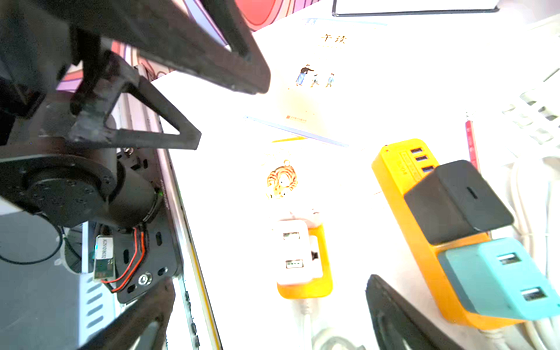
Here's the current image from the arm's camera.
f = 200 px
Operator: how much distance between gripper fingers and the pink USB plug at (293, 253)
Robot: 4.7 cm
